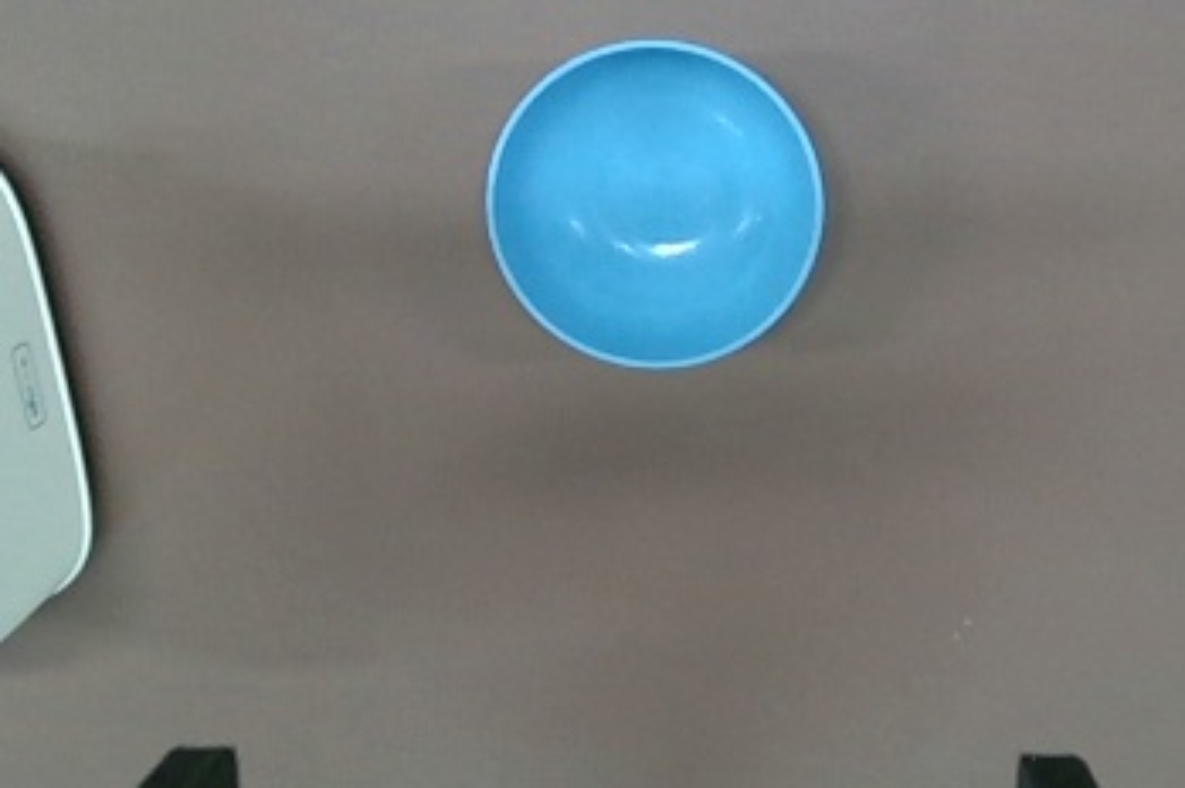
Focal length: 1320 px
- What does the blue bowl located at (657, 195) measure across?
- 136 millimeters
